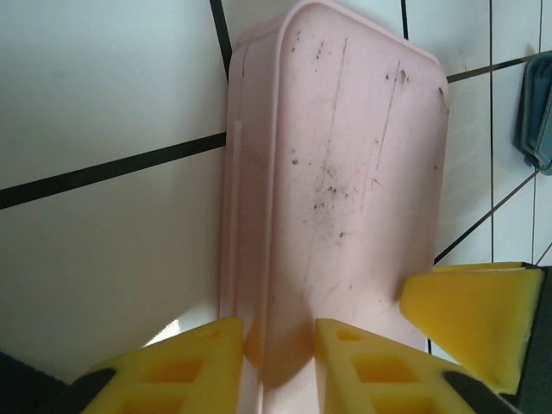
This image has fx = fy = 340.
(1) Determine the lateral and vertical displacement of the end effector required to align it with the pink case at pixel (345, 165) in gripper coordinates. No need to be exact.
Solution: 2 cm right, then 4 cm up
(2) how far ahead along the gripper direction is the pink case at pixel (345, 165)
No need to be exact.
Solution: about 2 cm
